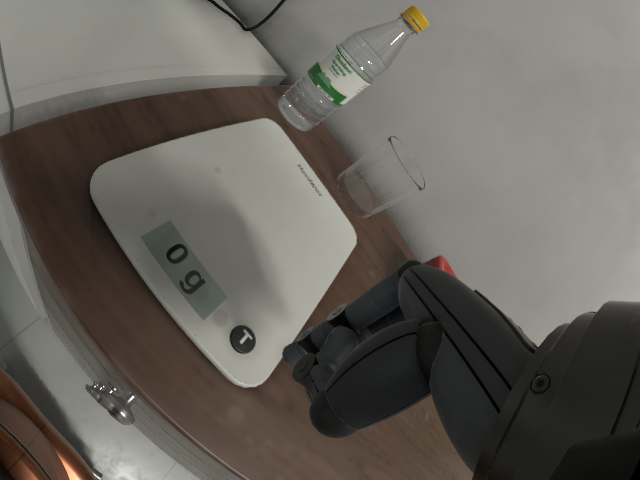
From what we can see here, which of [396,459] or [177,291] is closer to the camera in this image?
[177,291]

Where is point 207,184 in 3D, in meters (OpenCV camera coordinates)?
(-0.081, -0.040, 0.198)

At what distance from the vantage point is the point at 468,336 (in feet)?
0.208

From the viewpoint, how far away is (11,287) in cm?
49.6

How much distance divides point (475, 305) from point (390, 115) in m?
0.399

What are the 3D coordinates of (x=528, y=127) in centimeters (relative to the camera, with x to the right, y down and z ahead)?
(30.2, -16.3, 32.7)

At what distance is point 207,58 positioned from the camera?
28.8 cm

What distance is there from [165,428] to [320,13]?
23.37 inches

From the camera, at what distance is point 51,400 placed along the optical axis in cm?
47.1

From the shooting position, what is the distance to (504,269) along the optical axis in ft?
1.436

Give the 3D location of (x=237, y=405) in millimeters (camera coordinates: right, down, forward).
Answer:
(-53, 105, 161)

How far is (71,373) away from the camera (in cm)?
55.5

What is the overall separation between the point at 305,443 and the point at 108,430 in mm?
808

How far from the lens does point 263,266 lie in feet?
0.676

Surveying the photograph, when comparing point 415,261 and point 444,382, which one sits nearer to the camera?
point 444,382

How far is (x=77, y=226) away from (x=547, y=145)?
53.2 cm

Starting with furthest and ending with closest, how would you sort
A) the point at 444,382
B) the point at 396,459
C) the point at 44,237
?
the point at 396,459, the point at 44,237, the point at 444,382

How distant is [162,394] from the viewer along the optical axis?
13.1 centimetres

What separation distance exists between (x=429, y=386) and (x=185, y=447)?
32.0 cm

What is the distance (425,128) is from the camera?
1.300 feet

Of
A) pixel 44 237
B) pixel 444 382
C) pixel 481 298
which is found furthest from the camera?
pixel 44 237

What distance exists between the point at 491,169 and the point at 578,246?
215mm

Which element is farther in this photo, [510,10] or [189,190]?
[510,10]
